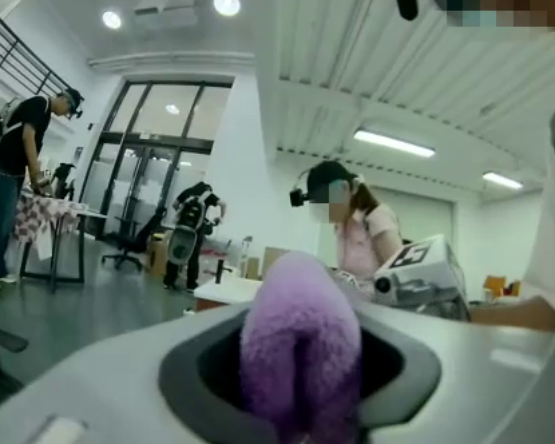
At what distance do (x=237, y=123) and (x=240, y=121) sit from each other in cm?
8.4

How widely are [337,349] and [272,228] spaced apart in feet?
12.100

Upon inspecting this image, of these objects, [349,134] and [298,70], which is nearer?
[298,70]

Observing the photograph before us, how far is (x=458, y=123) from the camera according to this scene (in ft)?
6.169

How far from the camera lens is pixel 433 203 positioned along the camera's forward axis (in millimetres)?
4048

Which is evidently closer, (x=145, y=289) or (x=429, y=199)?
(x=145, y=289)

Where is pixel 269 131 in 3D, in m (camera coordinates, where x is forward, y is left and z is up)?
(2.754, 0.127, 1.315)

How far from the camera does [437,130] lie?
2.031 meters

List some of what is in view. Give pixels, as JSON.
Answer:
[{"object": "folded purple cloth", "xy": [302, 349]}]

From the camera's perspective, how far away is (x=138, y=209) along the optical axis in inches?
157.65

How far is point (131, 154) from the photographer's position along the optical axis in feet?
13.208

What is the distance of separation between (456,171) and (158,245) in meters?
5.778

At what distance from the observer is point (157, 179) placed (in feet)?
13.394

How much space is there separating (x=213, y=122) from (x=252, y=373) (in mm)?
4945

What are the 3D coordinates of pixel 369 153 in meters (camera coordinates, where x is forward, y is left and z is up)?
(3.291, -1.672, 1.232)

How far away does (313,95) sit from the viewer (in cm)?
198.6

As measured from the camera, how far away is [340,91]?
6.461 feet

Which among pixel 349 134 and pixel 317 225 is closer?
pixel 349 134
